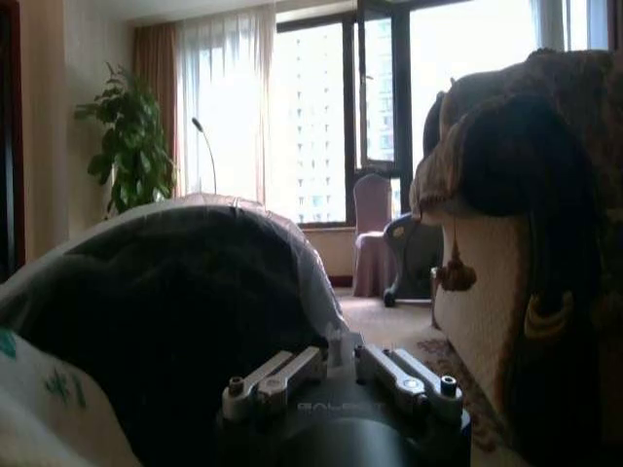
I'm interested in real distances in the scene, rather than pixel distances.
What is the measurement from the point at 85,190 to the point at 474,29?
3.82 metres

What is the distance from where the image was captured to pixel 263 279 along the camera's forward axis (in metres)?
0.23

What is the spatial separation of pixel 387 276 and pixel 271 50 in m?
2.12

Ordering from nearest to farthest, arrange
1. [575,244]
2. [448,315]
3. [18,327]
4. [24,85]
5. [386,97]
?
[18,327], [575,244], [448,315], [24,85], [386,97]

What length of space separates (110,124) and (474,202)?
3.12 metres

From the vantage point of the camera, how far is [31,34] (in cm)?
259.7

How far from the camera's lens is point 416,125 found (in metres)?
3.32

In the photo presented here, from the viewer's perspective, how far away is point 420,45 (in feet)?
10.94

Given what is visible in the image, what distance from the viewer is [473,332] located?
96.2cm

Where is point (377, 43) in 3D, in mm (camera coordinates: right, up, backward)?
(680, 1554, -3338)

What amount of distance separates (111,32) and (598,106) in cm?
385.1

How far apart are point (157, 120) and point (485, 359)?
118.50 inches

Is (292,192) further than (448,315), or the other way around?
(292,192)

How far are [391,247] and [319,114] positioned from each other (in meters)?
1.60

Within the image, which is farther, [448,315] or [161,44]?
[161,44]

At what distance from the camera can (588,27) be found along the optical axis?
111.26 inches

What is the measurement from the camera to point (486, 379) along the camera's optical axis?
829 mm

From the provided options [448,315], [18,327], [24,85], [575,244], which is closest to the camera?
[18,327]

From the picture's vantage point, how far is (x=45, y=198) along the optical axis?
2.49 m

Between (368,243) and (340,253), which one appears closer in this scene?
(368,243)

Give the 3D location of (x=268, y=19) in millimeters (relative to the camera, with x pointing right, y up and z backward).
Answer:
(-469, 1746, -3357)

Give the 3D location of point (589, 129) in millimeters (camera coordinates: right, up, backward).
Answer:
(1033, 308, -1176)

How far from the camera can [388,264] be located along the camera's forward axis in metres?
2.66
